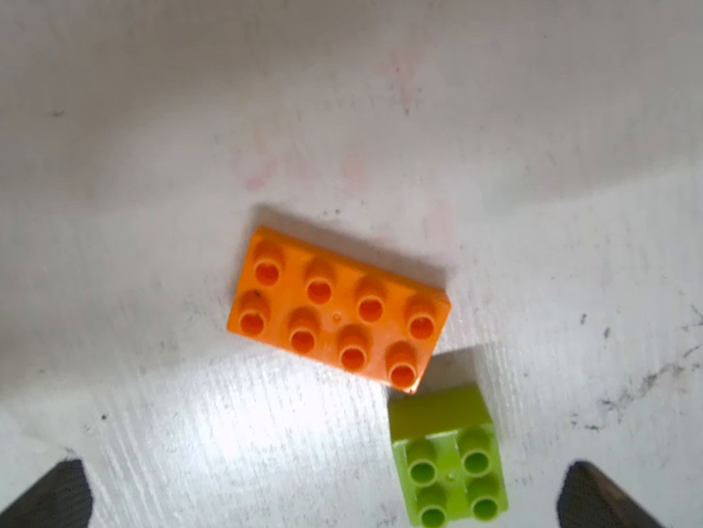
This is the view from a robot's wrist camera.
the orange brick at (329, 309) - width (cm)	3.3
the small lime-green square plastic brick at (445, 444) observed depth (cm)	14.8
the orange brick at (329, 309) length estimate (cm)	6.5
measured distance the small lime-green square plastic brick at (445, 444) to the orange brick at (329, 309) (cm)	5.4
